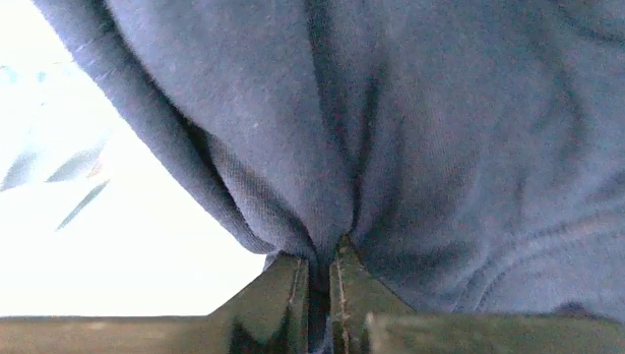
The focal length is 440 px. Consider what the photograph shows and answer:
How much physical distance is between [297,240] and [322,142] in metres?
0.028

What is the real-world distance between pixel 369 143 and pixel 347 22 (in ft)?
0.116

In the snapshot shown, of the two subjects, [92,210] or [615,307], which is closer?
[615,307]

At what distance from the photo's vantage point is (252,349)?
42mm

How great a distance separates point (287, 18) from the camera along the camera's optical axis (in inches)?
4.42

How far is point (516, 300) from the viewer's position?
0.147m

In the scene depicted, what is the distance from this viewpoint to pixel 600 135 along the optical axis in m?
0.123

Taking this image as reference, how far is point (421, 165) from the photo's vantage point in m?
0.133

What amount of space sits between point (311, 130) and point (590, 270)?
0.335 feet

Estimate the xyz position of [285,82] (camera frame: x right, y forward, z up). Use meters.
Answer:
(-0.007, 0.115, 0.024)

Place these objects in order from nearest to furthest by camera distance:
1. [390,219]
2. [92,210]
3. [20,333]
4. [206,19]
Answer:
[20,333], [206,19], [390,219], [92,210]

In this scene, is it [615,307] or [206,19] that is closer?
[206,19]

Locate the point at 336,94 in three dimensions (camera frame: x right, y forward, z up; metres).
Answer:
(0.007, 0.127, 0.024)

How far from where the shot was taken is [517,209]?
0.447 feet

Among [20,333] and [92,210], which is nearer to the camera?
[20,333]

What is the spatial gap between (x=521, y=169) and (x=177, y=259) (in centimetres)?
13.4

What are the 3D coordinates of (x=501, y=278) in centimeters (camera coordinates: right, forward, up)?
(6.4, 14.6, -3.4)

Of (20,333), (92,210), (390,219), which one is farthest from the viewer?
(92,210)

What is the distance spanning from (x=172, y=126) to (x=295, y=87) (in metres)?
0.037

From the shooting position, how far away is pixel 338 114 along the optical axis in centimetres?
12.9

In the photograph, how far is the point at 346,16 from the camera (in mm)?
120

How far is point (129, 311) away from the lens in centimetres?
18.5
